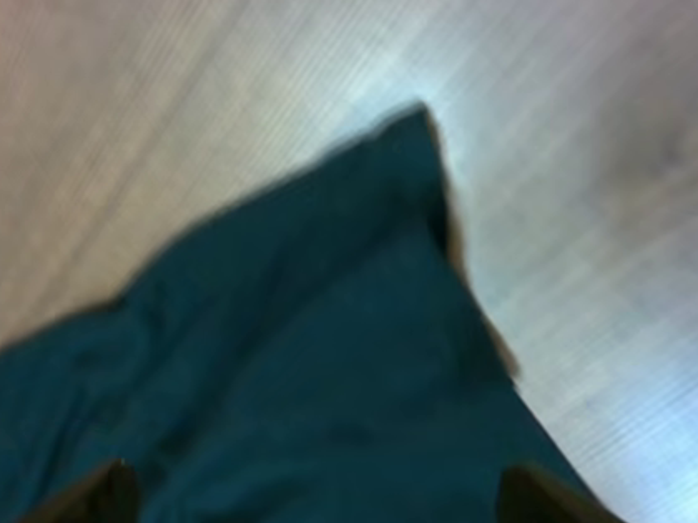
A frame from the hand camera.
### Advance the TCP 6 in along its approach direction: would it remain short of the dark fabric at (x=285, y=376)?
yes

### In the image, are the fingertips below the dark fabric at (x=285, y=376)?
Yes

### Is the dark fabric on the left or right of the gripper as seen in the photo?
Left!

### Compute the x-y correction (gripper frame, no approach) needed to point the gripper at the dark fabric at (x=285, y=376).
0.8 in to the left, 4.5 in down

